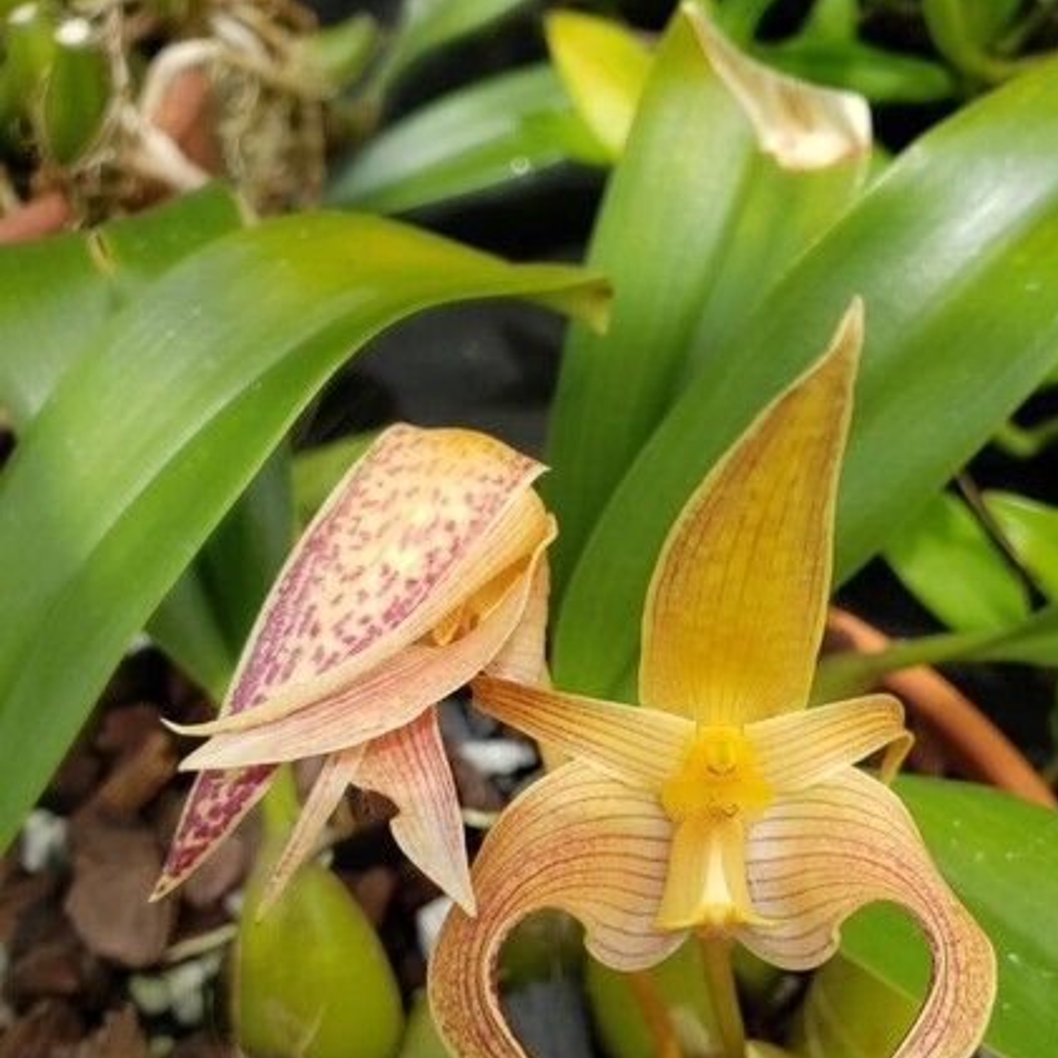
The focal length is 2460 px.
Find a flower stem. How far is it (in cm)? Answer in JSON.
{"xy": [730, 1046], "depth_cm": 30.2}
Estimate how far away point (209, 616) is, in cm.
34.3
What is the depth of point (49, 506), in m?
0.304
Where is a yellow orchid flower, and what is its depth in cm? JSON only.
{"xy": [717, 782], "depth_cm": 26.5}
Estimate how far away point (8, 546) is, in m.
0.303
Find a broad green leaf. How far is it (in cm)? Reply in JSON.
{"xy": [948, 295], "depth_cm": 32.8}
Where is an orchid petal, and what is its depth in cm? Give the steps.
Pixel: (755, 559)
Opposite edges: (694, 719), (855, 302)
Size in pixels = √((855 − 694)² + (719 − 302)²) = 447 px
Physical size ≈ 4.7 cm
Depth = focal length × physical size ÷ size in pixels = 2460 × 4.7 ÷ 447 = 25.9 cm
